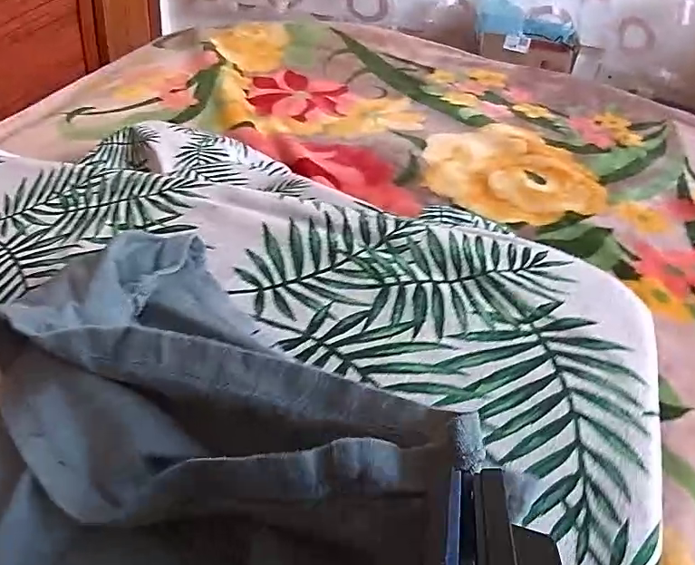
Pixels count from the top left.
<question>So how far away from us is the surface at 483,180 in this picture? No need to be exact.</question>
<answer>Approximately 83 centimeters.</answer>
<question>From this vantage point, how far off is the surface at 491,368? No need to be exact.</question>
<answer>Approximately 22 centimeters.</answer>
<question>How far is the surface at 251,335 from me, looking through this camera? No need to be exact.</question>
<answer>Approximately 23 centimeters.</answer>
